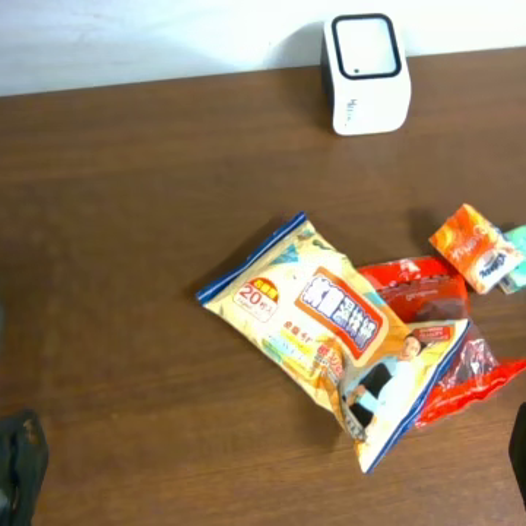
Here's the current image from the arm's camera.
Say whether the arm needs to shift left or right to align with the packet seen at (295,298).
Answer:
right
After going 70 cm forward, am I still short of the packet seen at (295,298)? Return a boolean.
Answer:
False
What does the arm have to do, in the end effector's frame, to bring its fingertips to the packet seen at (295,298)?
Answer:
1.2 cm right, 13.6 cm down, 28.5 cm forward
